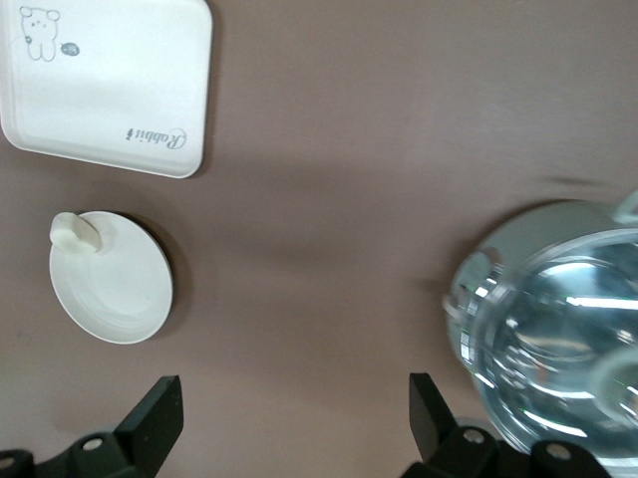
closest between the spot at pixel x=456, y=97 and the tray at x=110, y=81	the spot at pixel x=456, y=97
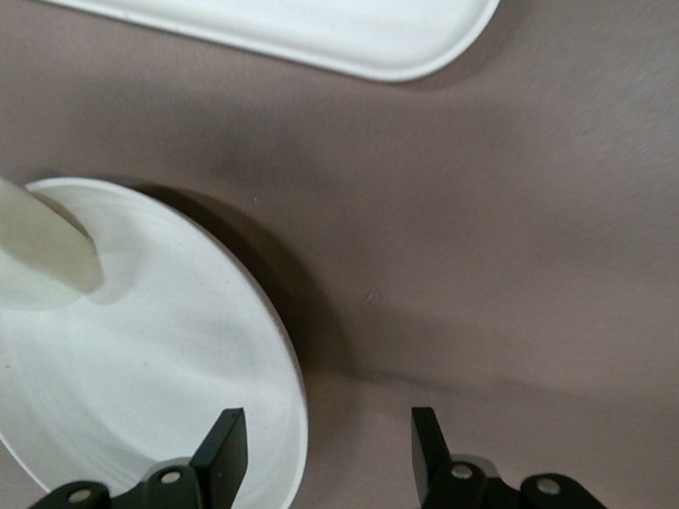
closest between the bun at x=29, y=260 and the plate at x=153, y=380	the bun
